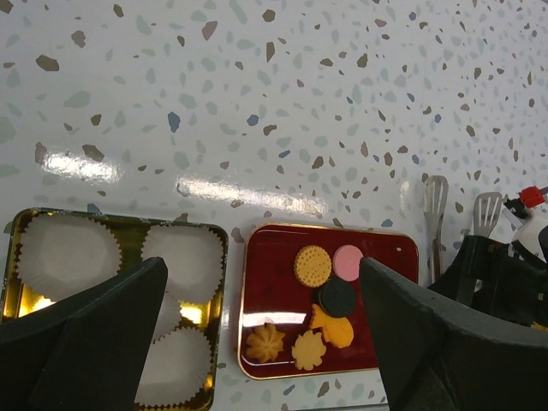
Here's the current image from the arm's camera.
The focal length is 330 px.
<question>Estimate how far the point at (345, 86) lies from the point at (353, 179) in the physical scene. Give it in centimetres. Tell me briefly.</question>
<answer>~12.5 centimetres</answer>
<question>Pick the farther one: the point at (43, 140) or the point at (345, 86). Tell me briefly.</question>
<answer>The point at (345, 86), I'd say.</answer>
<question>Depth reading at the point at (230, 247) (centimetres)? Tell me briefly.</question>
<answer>Approximately 36.8 centimetres.</answer>
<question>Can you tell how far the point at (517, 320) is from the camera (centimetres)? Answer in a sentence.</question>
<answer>The camera is 35.9 centimetres from the point at (517, 320).</answer>
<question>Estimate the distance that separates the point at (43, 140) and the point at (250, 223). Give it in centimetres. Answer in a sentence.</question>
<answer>They're about 21.5 centimetres apart.</answer>
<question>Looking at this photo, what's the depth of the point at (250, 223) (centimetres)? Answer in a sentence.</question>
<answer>It's about 37.8 centimetres away.</answer>
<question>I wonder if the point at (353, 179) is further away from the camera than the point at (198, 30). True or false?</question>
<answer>True</answer>
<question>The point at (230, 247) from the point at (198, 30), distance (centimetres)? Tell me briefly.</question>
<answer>24.5 centimetres</answer>
